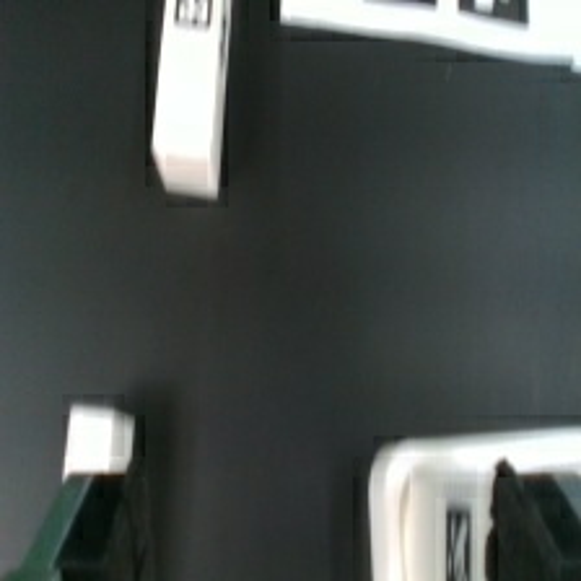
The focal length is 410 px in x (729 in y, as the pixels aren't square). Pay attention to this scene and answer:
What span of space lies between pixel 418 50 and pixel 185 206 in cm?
15.5

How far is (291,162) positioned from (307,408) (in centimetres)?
8.3

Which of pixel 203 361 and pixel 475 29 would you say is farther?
pixel 475 29

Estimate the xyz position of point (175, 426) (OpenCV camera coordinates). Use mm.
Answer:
(-65, 43, 223)

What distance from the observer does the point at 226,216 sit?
0.789 ft

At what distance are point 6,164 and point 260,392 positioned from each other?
16.6cm

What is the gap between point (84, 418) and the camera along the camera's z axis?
7.52 inches

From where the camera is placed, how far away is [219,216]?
0.240 m

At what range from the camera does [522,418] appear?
232mm

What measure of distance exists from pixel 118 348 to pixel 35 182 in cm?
7.5

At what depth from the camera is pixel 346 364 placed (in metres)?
0.232

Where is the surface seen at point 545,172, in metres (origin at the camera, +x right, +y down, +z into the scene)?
(0.155, -0.039, 0.254)

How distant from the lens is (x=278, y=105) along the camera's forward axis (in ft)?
0.825

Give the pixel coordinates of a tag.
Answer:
[457, 543]

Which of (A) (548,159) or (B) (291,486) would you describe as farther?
(A) (548,159)

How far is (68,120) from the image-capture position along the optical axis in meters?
0.244

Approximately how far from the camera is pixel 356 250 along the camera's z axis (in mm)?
241
